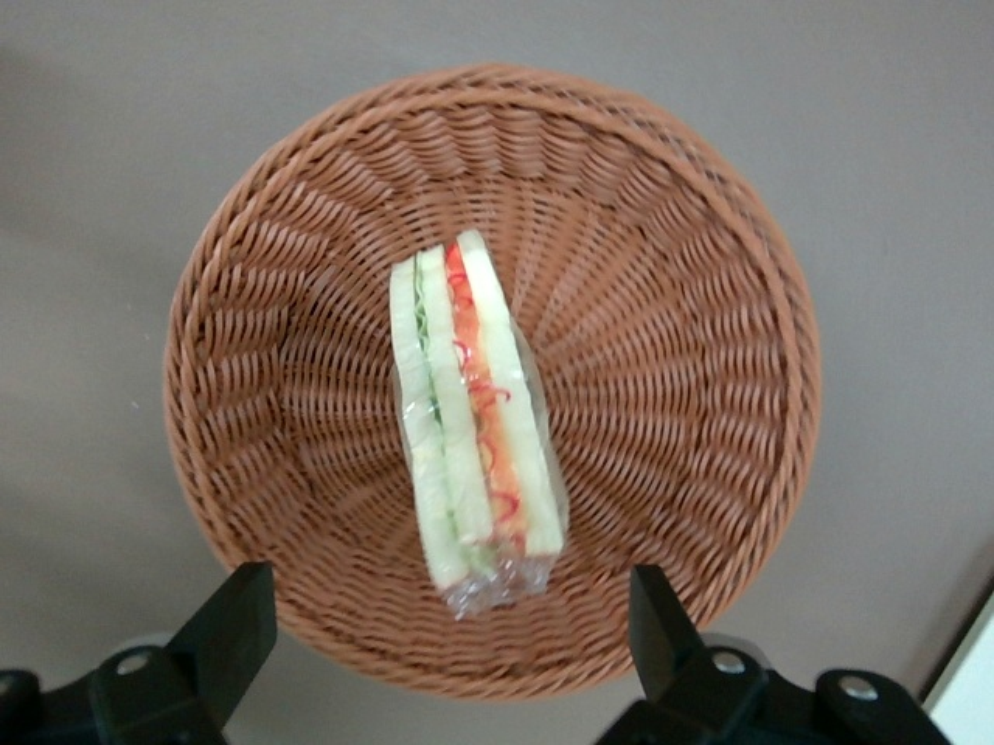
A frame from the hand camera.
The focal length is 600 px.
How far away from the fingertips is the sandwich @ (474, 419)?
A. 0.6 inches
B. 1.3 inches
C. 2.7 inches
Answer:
C
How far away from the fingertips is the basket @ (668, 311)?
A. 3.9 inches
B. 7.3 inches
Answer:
B
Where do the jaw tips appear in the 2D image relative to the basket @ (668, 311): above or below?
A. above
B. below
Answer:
B
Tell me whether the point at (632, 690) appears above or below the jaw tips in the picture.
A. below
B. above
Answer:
A
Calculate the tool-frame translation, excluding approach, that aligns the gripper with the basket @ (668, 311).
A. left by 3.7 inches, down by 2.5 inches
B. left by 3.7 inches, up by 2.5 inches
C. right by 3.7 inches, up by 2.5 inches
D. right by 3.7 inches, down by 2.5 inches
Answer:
C
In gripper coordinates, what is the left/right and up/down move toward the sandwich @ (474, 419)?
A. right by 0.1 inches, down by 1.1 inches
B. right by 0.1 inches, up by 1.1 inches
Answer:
B
